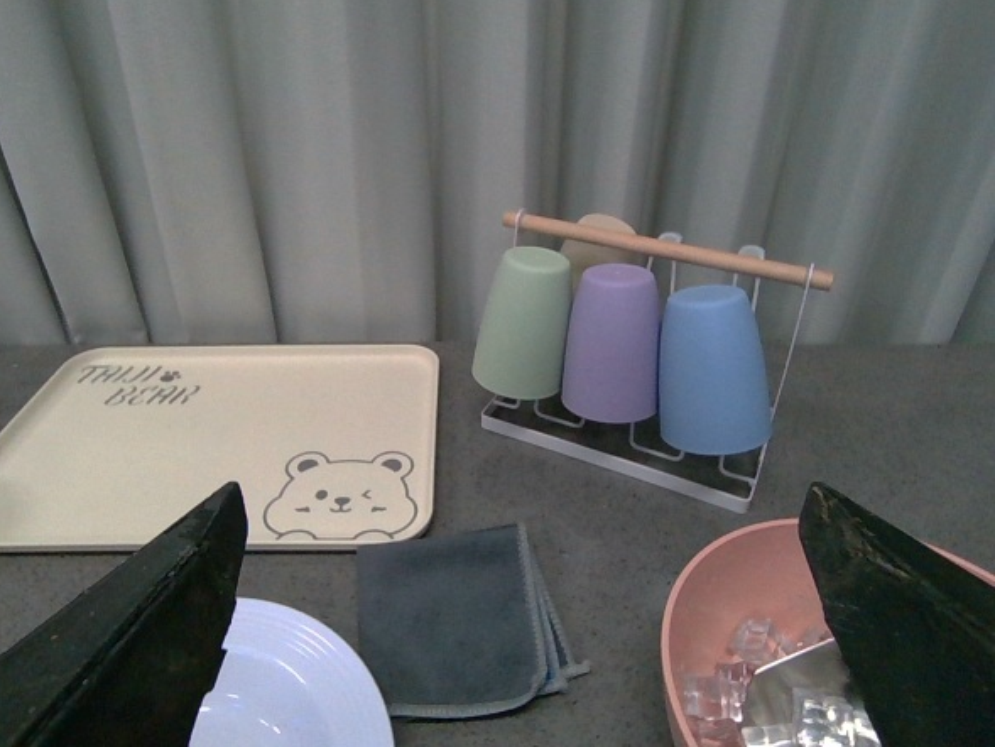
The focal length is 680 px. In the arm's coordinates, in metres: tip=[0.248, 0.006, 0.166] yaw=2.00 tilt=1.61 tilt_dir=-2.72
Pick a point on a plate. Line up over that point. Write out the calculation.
Plate: at (294, 687)
Where the gripper would land: below the picture
Error right in the picture ~ -0.104 m
Error up in the picture ~ 0.160 m
Picture right, in the arm's axes = (cos(yaw), sin(yaw)) = (cos(2.00), sin(2.00)) = (-0.416, 0.909)
Picture up, in the arm's axes = (-sin(yaw), cos(yaw)) = (-0.909, -0.416)
Move = error right * picture right + error up * picture up = -0.104 * (-0.416, 0.909) + 0.160 * (-0.909, -0.416) = (-0.102, -0.161) m
Goal = tip + move = (0.248, 0.006) + (-0.102, -0.161) = (0.146, -0.155) m
Distance to move = sqrt((-0.102)**2 + (-0.161)**2) = 0.191 m
Lined up already (within 0.02 m)? 0.191 >= 0.02, so no
